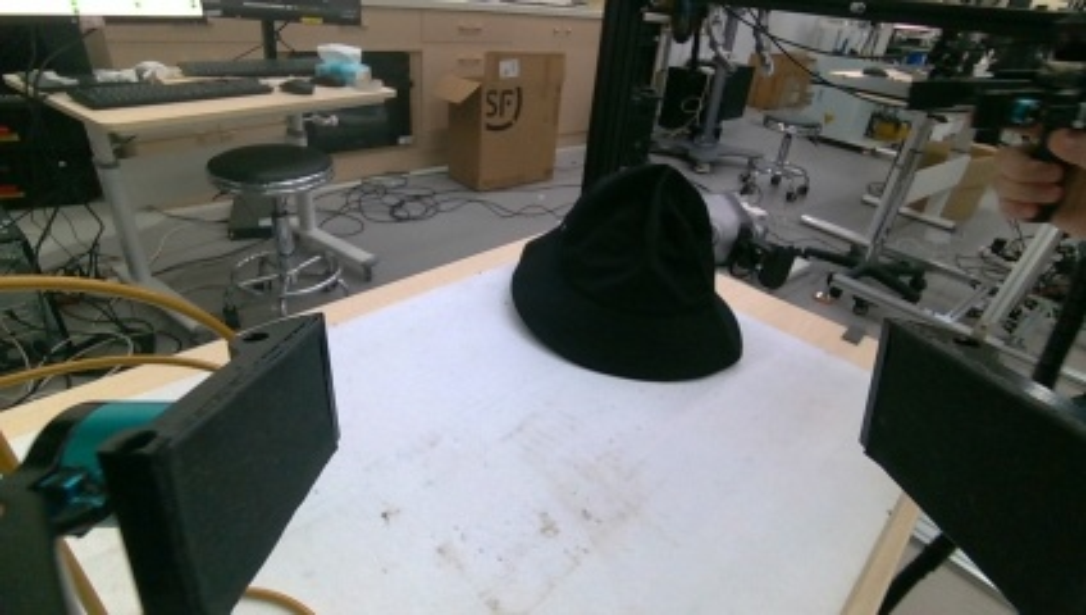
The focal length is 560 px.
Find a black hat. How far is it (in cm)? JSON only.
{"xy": [621, 303], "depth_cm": 57.5}
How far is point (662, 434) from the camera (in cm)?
49.3
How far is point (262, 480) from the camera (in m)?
0.068
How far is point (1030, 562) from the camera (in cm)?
6.6
